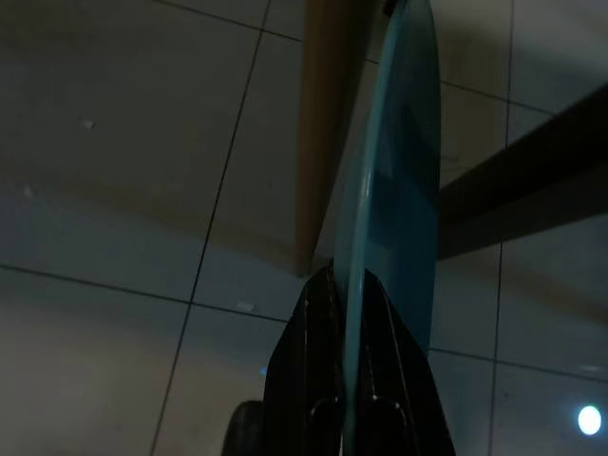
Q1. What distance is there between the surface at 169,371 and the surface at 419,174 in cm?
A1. 59.0

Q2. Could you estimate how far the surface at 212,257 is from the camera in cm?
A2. 67.7

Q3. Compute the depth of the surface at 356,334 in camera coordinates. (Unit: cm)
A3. 7.4

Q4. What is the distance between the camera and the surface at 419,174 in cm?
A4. 17.9

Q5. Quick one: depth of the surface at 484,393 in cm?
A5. 71.3

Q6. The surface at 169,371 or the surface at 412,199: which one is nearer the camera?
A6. surface at 412,199

